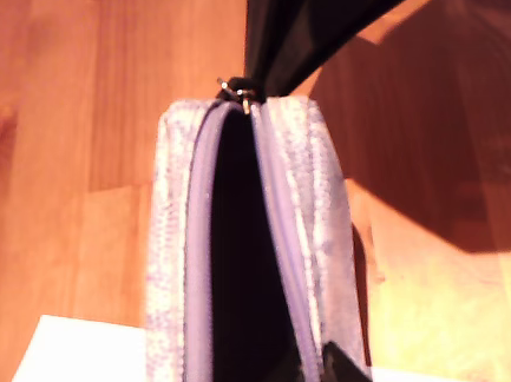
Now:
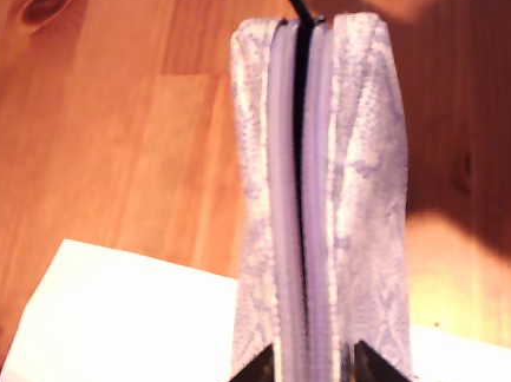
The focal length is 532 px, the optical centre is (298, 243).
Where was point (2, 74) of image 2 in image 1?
out of view
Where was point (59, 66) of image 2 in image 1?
out of view
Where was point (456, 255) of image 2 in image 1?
[370, 325]
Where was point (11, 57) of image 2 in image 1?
out of view
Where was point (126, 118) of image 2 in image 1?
[62, 239]
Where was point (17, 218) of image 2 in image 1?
out of view
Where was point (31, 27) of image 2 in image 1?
out of view
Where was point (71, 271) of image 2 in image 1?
out of view
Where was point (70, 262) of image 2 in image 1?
out of view
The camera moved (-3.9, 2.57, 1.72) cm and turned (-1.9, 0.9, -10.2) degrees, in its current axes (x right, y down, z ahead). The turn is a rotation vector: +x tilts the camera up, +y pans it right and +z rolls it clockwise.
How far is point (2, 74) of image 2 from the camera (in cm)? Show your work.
Match in image 1: out of view, so can't triangulate
Depth ≈ 26.7 cm
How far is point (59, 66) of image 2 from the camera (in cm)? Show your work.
Match in image 1: out of view, so can't triangulate
Depth ≈ 26.2 cm
